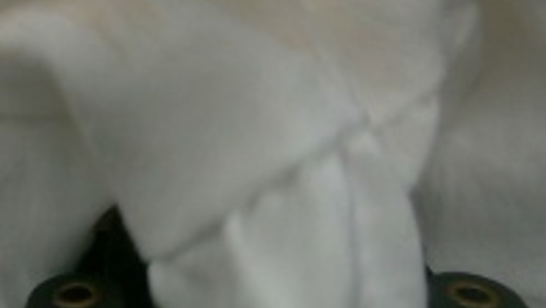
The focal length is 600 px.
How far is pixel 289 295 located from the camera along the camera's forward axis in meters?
0.067

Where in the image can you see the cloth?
[253,145]

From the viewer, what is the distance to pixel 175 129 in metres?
0.074

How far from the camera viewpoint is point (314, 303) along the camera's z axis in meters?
0.067

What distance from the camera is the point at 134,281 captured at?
0.251 ft
